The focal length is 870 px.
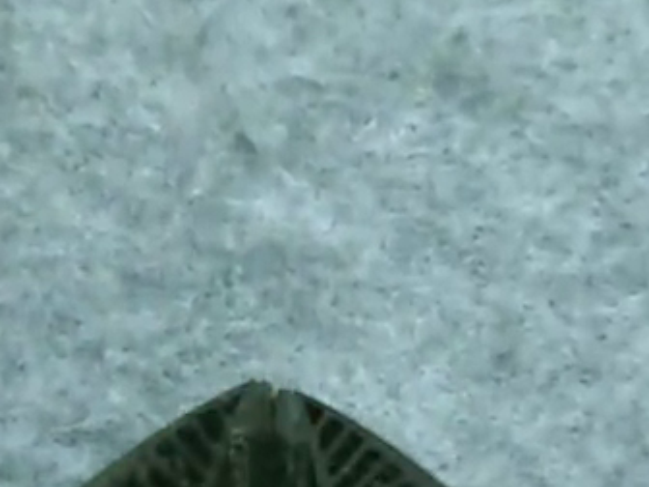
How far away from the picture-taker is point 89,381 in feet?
0.411

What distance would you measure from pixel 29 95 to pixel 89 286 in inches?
1.15

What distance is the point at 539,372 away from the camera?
131 mm

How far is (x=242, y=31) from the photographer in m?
0.129

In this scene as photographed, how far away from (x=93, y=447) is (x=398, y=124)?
0.065 metres

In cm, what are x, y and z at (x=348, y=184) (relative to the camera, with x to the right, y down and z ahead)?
(0.4, -0.9, 13.0)

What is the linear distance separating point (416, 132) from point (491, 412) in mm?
43

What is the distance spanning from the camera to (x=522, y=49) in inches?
5.20

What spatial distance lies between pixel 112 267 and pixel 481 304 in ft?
0.180

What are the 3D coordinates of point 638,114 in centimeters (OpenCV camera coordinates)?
(4.8, -2.0, 13.3)

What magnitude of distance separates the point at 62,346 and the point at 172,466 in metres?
0.031

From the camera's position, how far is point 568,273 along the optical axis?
0.433ft

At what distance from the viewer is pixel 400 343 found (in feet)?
0.425

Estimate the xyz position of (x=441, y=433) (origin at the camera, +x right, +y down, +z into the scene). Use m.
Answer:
(0.017, 0.028, 0.129)

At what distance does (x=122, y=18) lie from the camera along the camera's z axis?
0.128 metres

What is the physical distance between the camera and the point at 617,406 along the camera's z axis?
0.131 m

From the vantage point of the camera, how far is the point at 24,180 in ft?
0.414
